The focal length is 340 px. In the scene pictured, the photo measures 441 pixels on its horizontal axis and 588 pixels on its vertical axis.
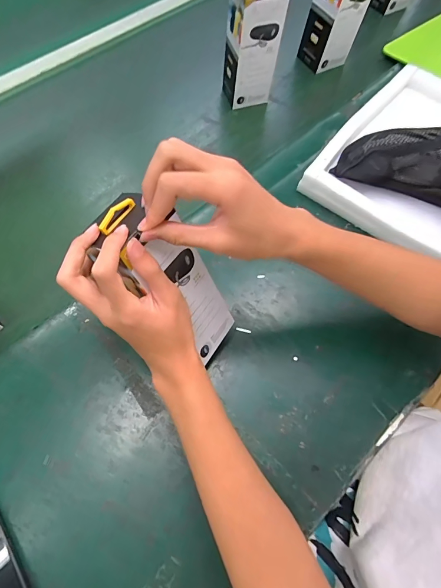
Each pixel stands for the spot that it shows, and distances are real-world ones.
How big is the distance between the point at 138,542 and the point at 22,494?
0.466 ft

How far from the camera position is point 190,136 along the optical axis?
0.642 metres

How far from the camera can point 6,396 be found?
404 mm

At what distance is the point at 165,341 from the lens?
0.311m

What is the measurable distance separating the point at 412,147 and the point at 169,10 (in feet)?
2.250

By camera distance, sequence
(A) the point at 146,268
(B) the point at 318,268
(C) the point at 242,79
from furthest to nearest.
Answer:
(C) the point at 242,79, (B) the point at 318,268, (A) the point at 146,268

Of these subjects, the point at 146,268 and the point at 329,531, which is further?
the point at 329,531

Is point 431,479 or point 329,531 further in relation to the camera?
point 329,531

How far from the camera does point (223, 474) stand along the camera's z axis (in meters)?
0.320

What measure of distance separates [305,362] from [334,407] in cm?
6.3

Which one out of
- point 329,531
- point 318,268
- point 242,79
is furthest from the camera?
point 242,79

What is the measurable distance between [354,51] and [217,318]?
682 mm

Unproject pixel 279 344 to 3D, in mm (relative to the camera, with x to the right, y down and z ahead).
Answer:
(75, 67, 481)

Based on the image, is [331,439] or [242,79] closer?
[331,439]

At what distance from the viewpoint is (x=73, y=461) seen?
393 mm

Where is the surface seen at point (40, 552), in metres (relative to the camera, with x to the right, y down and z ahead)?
(-0.195, 0.276, 0.354)

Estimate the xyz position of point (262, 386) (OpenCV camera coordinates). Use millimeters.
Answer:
(49, 117, 455)

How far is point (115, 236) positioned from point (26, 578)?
1.199 feet

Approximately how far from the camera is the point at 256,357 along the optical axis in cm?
46.9

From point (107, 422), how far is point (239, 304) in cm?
23.6

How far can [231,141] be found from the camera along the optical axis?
0.639 meters

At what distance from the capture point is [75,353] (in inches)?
17.10

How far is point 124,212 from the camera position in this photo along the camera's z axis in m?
0.312
